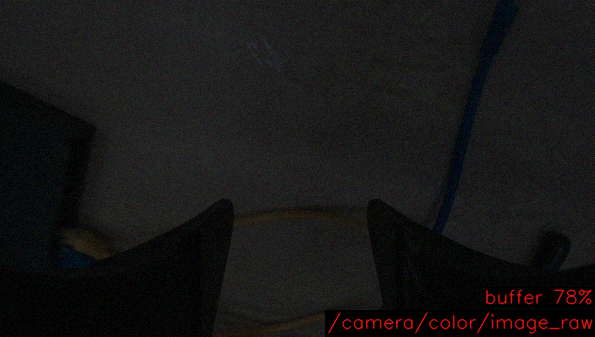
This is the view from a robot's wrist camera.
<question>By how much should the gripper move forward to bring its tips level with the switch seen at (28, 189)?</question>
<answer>Only counting the approach direction, the switch seen at (28, 189) is forward of the fingertip plane by 4.7 cm.</answer>
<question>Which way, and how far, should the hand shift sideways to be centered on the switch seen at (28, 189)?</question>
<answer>Measured sideways from the fingers, the position of the switch seen at (28, 189) is 18.0 cm left.</answer>
